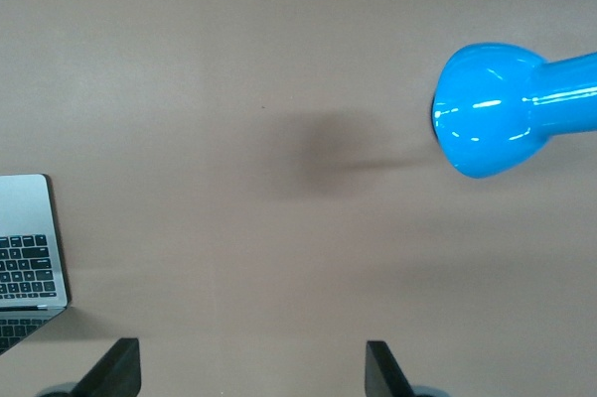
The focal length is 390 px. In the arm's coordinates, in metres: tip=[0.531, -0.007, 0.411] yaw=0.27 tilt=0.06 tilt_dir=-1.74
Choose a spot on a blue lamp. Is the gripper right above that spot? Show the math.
Blue lamp: pixel (503, 98)
Spot straight below the gripper: (278, 202)
Gap right in the image ~ 0.181 m
Gap up in the image ~ 0.119 m
Image right, in the arm's axes = (cos(yaw), sin(yaw)) = (cos(0.27), sin(0.27)) = (0.964, 0.267)
Image up, in the arm's axes = (-sin(yaw), cos(yaw)) = (-0.267, 0.964)
Move = gap right * image right + gap up * image up = 0.181 * (0.964, 0.267) + 0.119 * (-0.267, 0.964) = (0.143, 0.163) m
Goal = tip + move = (0.531, -0.007) + (0.143, 0.163) = (0.674, 0.156) m
Length of the move = sqrt(0.143**2 + 0.163**2) = 0.217 m
Lined up (within 0.02 m)? 0.217 >= 0.02, so no
